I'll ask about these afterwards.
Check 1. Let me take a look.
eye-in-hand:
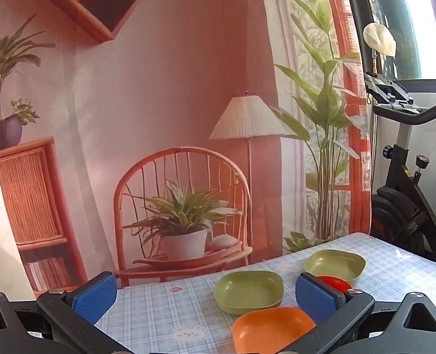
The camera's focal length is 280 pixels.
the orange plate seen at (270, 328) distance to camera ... 18.3 inches
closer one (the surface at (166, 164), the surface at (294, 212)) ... The surface at (166, 164)
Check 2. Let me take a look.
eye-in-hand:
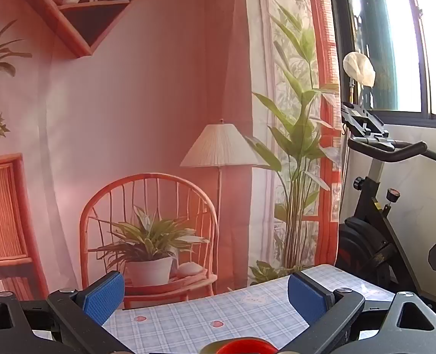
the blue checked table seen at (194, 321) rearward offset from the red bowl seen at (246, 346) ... 7.0 inches
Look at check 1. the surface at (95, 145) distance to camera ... 28.2 inches
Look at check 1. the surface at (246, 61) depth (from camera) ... 31.1 inches
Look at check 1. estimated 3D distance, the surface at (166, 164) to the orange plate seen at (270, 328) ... 19.8 inches
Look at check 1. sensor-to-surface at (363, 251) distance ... 28.1 inches
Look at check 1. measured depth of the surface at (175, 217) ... 32.0 inches
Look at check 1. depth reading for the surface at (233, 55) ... 30.6 inches
